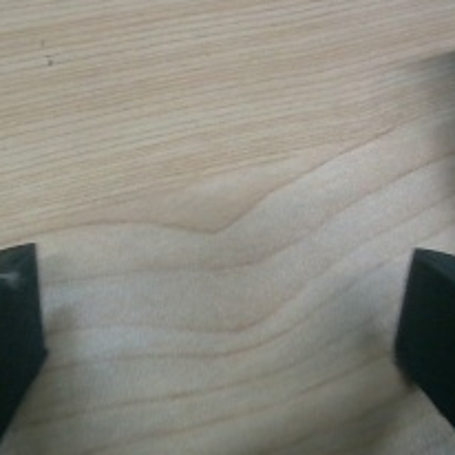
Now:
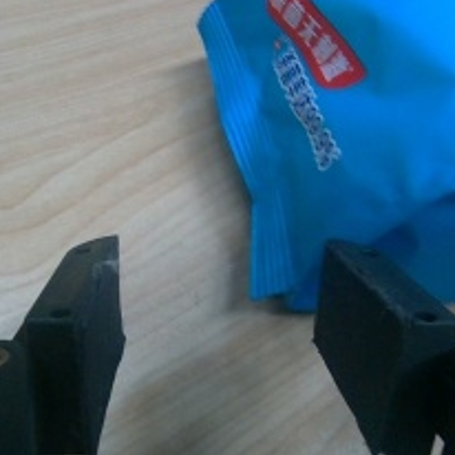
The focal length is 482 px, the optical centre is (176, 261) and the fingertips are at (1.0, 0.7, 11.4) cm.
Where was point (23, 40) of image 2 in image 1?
[221, 3]
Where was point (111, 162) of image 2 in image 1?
[346, 183]
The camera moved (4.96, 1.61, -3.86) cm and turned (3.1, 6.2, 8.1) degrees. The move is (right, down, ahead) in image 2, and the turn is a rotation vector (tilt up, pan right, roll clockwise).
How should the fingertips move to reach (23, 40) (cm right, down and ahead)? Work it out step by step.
Same point in image 1: (221, 3)
Lens distortion: small
With the camera's turn undone = (221, 3) rotated by (-3.1, -6.2, -8.1) degrees = (134, 36)
Parallax in x = 134 - 23 = 111 px
Pixels from centre = 134 - 176 = -42 px
Depth = (focal length * move right - pixels from centre * move ahead) / parallax = (482 * 4.96 - (-42) * (-3.86)) / 111 = (2390.72 - 162.12) / 111 = 2228.6 / 111 = 20.1 cm
Right of the camera = (x - centre x) * depth / focal length = (23 - 176) * 20.1 / 482 = -6.4 cm
Down from the camera = (y - centre y) * depth / focal length = (40 - 261) * 20.1 / 482 = -9.2 cm
Offset = (right, down, depth) - fingertips = (-6.4, -9.2, 20.1) - (1.0, 0.7, 11.4) = (-7.4, -9.9, 8.7) cm
Would closing now pinch that exact spot? no
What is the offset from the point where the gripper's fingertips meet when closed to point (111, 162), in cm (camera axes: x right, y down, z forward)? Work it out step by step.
Same point in image 1: (346, 183)
Lens distortion: small
With the camera's turn undone = (346, 183) rotated by (-3.1, -6.2, -8.1) degrees = (278, 193)
Parallax in x = 278 - 111 = 167 px
Pixels from centre = 278 - 176 = 102 px
Depth = (focal length * move right - pixels from centre * move ahead) / parallax = (482 * 4.96 - 102 * (-3.86)) / 167 = (2390.72 - (-393.72)) / 167 = 2784.44 / 167 = 16.7 cm
Right of the camera = (x - centre x) * depth / focal length = (111 - 176) * 16.7 / 482 = -2.3 cm
Down from the camera = (y - centre y) * depth / focal length = (162 - 261) * 16.7 / 482 = -3.4 cm
Offset = (right, down, depth) - fingertips = (-2.3, -3.4, 16.7) - (1.0, 0.7, 11.4) = (-3.3, -4.1, 5.3) cm
Would closing now pinch that exact spot? no
